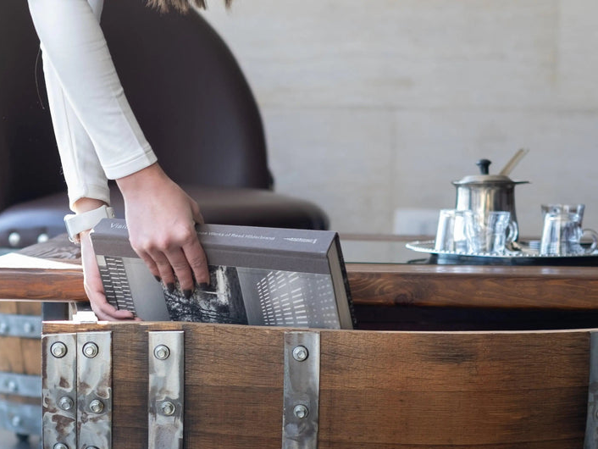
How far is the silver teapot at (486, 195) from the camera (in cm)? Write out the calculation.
Endpoints: (452, 183), (517, 217)
Real size ≈ 11.1 cm
Size in the image = √((517 − 452)² + (217 − 183)²) = 73 px
Focal length ≈ 2010 px
Distance = focal length × real size / size in the image = 2010 × 11.1 / 73 = 305.6 cm
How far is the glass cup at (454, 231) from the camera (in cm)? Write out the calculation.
Endpoints: (452, 209), (452, 253)
Real size ≈ 6.4 cm
Size in the image = 253 − 209 = 44 px
Distance = focal length × real size / size in the image = 2010 × 6.4 / 44 = 292.4 cm
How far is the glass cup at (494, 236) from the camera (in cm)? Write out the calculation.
Endpoints: (465, 233), (517, 233)
Real size ≈ 7.6 cm
Size in the image = 517 − 465 = 52 px
Distance = focal length × real size / size in the image = 2010 × 7.6 / 52 = 293.8 cm
